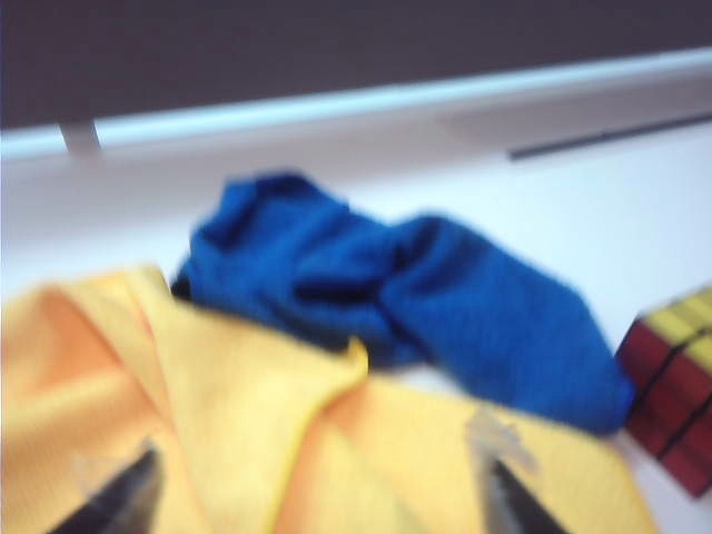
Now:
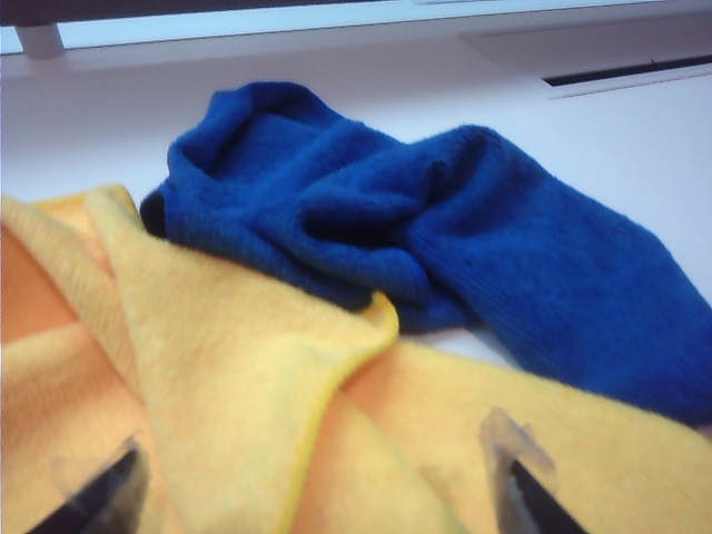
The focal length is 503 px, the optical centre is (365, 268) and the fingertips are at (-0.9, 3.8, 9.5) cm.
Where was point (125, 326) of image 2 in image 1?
[160, 370]
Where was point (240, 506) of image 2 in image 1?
[244, 497]
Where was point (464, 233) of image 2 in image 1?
[422, 294]
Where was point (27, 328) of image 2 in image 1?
[80, 371]
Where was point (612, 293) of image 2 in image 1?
[539, 338]
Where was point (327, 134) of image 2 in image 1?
[318, 216]
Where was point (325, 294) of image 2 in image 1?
[311, 344]
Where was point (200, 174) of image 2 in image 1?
[216, 252]
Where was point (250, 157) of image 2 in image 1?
[256, 236]
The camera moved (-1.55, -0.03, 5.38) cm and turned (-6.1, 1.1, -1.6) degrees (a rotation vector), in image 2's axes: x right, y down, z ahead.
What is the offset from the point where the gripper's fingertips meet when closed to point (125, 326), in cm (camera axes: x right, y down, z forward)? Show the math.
In image 1: (160, 370)
Lens distortion: small
Corrected for the turn = (160, 370) rotated by (6.1, -1.1, 1.6) degrees = (150, 310)
Shift in x = 150 - 125 = 25 px
Pixels from centre = 150 - 365 = -215 px
Depth = (focal length * move right - pixels from centre * move ahead) / shift = (503 * (-1.55) - (-215) * 5.38) / 25 = (-779.65 - (-1156.7)) / 25 = 377.05 / 25 = 15.1 cm
Right of the camera = (x - centre x) * depth / focal length = (125 - 365) * 15.1 / 503 = -7.2 cm
Down from the camera = (y - centre y) * depth / focal length = (326 - 268) * 15.1 / 503 = 1.7 cm
Offset = (right, down, depth) - fingertips = (-7.2, 1.7, 15.1) - (-0.9, 3.8, 9.5) = (-6.3, -2.1, 5.6) cm
Between the fingers? no
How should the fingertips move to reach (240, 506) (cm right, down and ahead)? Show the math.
In image 1: (244, 497)
Lens distortion: small
Corrected for the turn = (244, 497) rotated by (6.1, -1.1, 1.6) degrees = (233, 433)
Shift in y = 433 - 506 = -73 px
Pixels from centre = 433 - 268 = 165 px
Depth = (focal length * move down - pixels from centre * move ahead) / shift = (503 * (-0.03) - 165 * 5.38) / (-73) = (-15.09 - 887.7) / (-73) = -902.79 / (-73) = 12.4 cm
Right of the camera = (x - centre x) * depth / focal length = (240 - 365) * 12.4 / 503 = -3.1 cm
Down from the camera = (y - centre y) * depth / focal length = (506 - 268) * 12.4 / 503 = 5.9 cm
Offset = (right, down, depth) - fingertips = (-3.1, 5.9, 12.4) - (-0.9, 3.8, 9.5) = (-2.2, 2.1, 2.9) cm
Between the fingers? no
